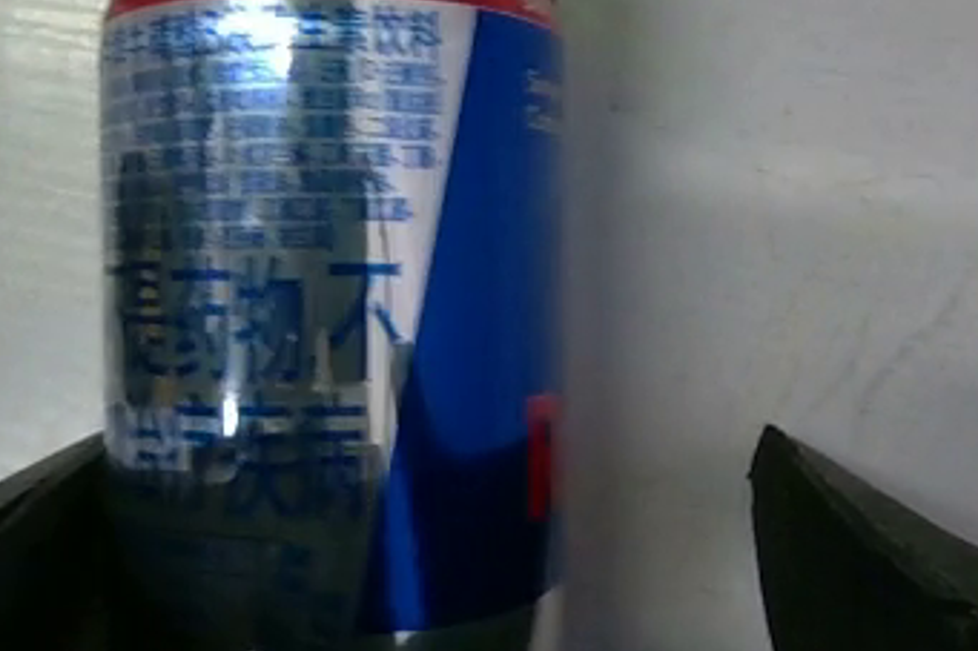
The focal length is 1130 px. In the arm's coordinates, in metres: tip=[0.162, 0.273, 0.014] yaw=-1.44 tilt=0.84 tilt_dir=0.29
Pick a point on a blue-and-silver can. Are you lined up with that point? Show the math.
Blue-and-silver can: at (316, 391)
Where the gripper would land, going straight down: (442, 467)
Gap right in the image ≈ -0.002 m
Gap up in the image ≈ 0.014 m
Image right, in the arm's axes = (cos(yaw), sin(yaw)) = (cos(-1.44), sin(-1.44)) = (0.130, -0.991)
Image up, in the arm's axes = (-sin(yaw), cos(yaw)) = (0.991, 0.130)
Move = gap right · image right + gap up · image up = -0.002 · (0.130, -0.991) + 0.014 · (0.991, 0.130) = (0.014, 0.004) m
New position = tip + move = (0.162, 0.273) + (0.014, 0.004) = (0.176, 0.277) m
Distance to move = √(0.014² + 0.004²) = 0.015 m
Lined up (within 0.02 m)? 0.015 < 0.02, so yes
